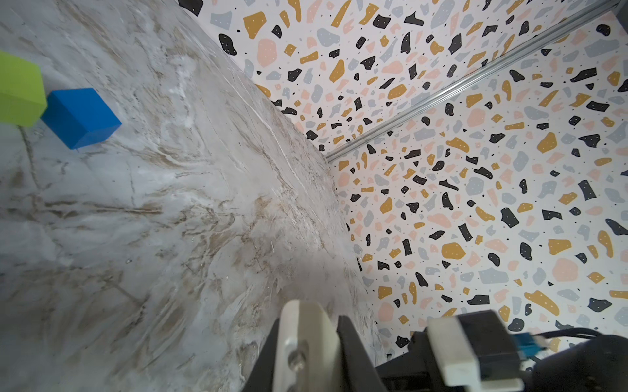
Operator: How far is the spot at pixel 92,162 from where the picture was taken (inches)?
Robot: About 7.3 in
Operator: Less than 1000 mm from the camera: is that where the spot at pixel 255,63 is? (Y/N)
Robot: Y
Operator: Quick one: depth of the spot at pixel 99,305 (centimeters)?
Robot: About 15.9 cm
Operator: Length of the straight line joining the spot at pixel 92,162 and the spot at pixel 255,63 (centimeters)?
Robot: About 47.1 cm
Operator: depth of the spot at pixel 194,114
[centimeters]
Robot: About 31.5 cm
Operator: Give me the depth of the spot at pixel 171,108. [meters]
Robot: About 0.283 m
